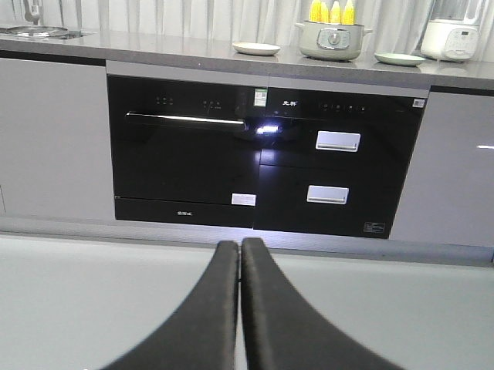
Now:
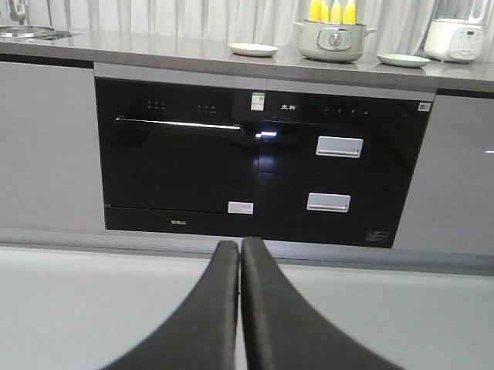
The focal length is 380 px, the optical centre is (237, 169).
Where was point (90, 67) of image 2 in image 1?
[102, 65]
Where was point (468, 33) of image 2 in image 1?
[462, 33]
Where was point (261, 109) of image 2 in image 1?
[263, 104]
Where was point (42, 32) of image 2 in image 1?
[56, 32]
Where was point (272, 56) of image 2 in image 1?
[274, 55]
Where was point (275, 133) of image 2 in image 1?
[276, 128]
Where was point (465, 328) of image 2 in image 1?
[457, 314]
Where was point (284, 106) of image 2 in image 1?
[285, 102]
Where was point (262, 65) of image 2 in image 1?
[264, 63]
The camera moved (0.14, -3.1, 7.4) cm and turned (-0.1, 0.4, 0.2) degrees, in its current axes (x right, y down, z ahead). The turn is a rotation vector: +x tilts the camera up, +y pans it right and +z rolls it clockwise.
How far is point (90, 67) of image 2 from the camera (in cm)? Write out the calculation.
In image 1: (102, 65)
Lens distortion: small
Corrected for the turn = (102, 65) rotated by (0.1, -0.4, -0.2) degrees = (99, 65)
Parallax in x = 99 - 90 = 9 px, too small to triangulate
Depth ≈ 129.2 cm
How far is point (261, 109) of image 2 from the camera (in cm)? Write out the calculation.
In image 1: (263, 104)
Lens distortion: small
Corrected for the turn = (263, 104) rotated by (0.1, -0.4, -0.2) degrees = (260, 103)
Parallax in y = 103 - 109 = -6 px, too small to triangulate
Depth ≈ 135.4 cm
